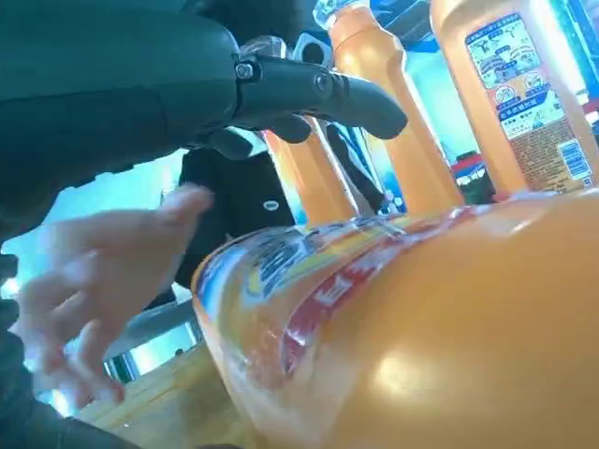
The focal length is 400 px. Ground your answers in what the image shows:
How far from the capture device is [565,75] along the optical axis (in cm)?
33.2

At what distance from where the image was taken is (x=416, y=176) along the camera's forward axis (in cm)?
39.6

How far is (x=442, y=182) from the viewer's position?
393mm

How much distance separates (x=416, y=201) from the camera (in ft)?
1.300

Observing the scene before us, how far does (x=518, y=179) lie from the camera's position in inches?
13.53

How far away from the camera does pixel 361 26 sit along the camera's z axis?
15.53 inches

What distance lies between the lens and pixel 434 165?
395 millimetres

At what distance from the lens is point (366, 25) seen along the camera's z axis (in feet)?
1.296
